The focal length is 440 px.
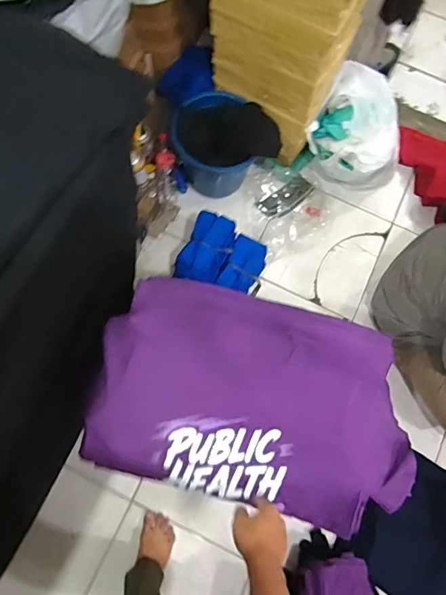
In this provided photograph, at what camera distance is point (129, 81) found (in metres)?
0.678

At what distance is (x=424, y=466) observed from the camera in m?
1.291

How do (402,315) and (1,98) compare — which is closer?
(1,98)

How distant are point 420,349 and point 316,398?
570 mm

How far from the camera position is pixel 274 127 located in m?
1.389

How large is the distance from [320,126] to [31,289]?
110.2 centimetres

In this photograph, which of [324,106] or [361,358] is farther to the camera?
[324,106]

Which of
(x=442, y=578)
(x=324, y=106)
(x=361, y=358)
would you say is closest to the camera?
(x=361, y=358)

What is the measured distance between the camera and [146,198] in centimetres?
150.5

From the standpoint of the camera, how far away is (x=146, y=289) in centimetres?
90.8

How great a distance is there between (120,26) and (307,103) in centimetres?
54.3

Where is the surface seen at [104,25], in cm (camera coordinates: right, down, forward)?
(-26.3, -60.6, 99.0)

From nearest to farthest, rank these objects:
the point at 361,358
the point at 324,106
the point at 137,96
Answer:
the point at 137,96
the point at 361,358
the point at 324,106

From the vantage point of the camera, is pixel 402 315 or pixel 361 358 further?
pixel 402 315

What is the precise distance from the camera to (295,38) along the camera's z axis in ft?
3.639

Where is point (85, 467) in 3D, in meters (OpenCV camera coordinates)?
(-0.402, 0.498, 1.303)

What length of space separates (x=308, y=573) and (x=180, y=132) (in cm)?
130.6

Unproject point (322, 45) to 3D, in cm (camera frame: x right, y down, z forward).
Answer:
(24.3, -61.7, 108.7)

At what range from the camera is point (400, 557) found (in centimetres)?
124.8

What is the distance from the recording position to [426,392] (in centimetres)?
126.0

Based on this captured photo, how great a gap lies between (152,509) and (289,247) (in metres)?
0.907

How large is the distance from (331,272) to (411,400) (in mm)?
469

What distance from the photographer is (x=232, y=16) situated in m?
1.138
